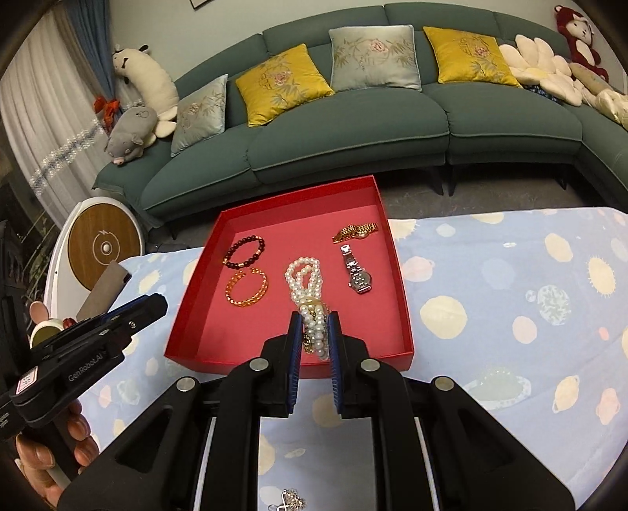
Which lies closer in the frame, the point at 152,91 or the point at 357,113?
the point at 357,113

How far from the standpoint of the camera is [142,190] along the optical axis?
1.015 m

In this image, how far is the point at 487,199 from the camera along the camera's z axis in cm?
76.4

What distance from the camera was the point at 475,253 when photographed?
0.229 meters

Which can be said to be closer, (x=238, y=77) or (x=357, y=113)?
(x=357, y=113)

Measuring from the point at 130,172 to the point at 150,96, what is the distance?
0.726 meters

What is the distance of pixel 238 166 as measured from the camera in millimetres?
820

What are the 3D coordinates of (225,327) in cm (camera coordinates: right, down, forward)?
(-10.6, 8.7, 26.7)

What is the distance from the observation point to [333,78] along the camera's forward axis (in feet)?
2.996

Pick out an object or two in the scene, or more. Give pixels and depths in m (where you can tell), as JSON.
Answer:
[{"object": "gold watch", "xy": [355, 233], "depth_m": 0.300}, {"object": "silver watch", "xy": [356, 273], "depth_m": 0.258}, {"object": "dark bead bracelet", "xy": [245, 252]}, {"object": "silver chain", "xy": [289, 501]}, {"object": "red tray", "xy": [382, 314], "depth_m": 0.224}, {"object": "pearl bracelet", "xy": [304, 279]}]

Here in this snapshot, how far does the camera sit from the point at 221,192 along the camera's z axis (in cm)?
89.9

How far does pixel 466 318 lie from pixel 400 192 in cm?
84.9

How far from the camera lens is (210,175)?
85.3 centimetres

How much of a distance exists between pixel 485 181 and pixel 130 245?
1732 millimetres

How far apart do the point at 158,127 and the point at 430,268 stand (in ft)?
5.140

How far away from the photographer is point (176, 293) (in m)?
0.340

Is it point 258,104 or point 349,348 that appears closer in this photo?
point 349,348

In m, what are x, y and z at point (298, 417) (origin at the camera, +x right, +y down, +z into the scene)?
(-0.014, 0.143, 0.178)
